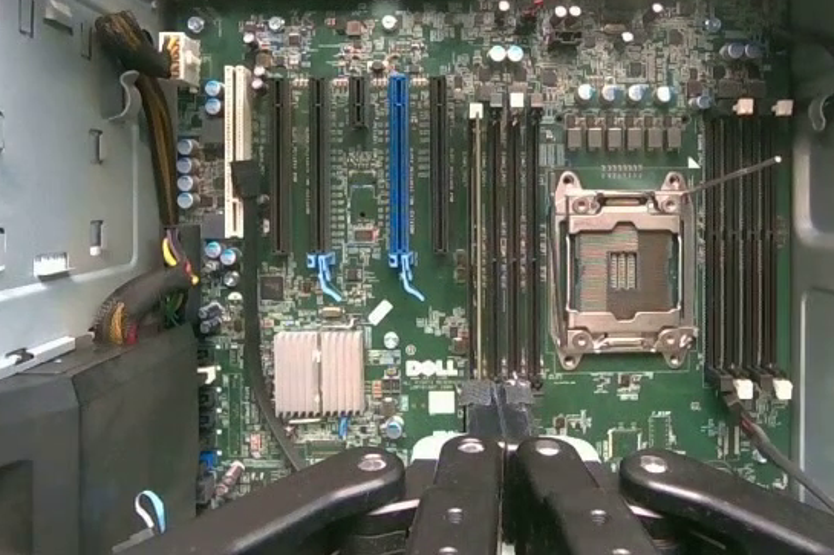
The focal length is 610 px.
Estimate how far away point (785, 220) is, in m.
0.318
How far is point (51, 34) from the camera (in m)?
0.223
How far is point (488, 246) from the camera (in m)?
0.312
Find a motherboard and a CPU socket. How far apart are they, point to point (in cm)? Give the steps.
Motherboard: pixel (482, 161), depth ≈ 31.3 cm
CPU socket: pixel (622, 245), depth ≈ 31.3 cm
Gap across the image ≈ 8.5 cm
Depth gap = 31.3 - 31.3 = 0.0 cm
Distance = √(gap across the image² + depth gap²) = √(8.5² + 0.0²) = 8.5 cm
